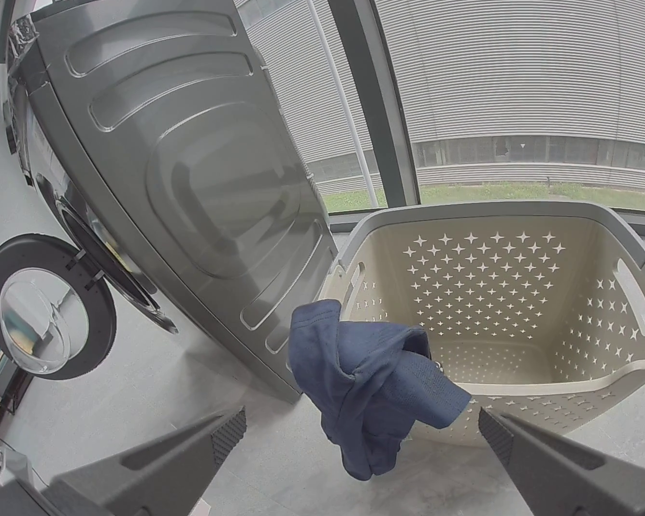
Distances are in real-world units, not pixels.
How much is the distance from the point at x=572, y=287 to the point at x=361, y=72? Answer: About 26.7 inches
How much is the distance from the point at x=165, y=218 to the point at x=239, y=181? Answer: About 5.5 inches
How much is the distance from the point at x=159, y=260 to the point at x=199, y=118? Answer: About 8.4 inches
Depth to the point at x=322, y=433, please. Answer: About 18.3 inches
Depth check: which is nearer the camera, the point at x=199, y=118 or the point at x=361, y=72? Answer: The point at x=199, y=118
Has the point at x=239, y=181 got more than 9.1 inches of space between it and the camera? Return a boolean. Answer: True
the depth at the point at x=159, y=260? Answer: About 12.0 inches
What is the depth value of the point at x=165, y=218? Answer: About 12.2 inches
